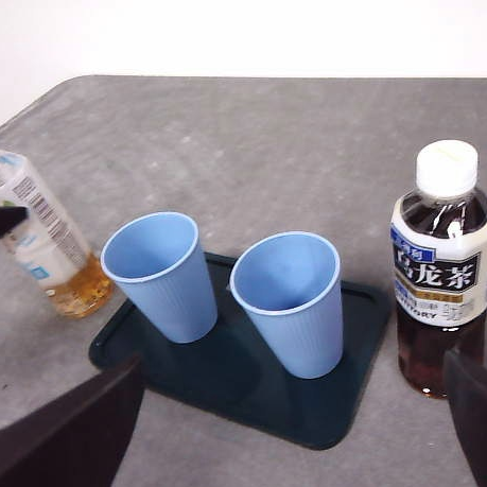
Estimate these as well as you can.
If someone wrongly assumed the blue cup at (154, 259) and the bottle at (445, 223) were equally far from the camera, would they underestimate or overestimate how big the bottle at (445, 223) is compared with the blue cup at (154, 259)?

Overestimate.

Flicking between left and right images of a stereo camera here, which would appear to jump more: the blue cup at (154, 259) or the bottle at (445, 223)?

The bottle.

Would moving the white cap at (447, 163) a bit to the left, as the camera sees it, bring it sideways closer to the blue cup at (154, 259)?

Yes.

Would choosing the bottle at (445, 223) be an error if the request was for whichever of the bottle at (445, 223) and the blue cup at (154, 259) is further left in the image?

Yes.

After rotating the image 180 degrees, would the white cap at (447, 163) be shown lower than the blue cup at (154, 259)?

Yes.

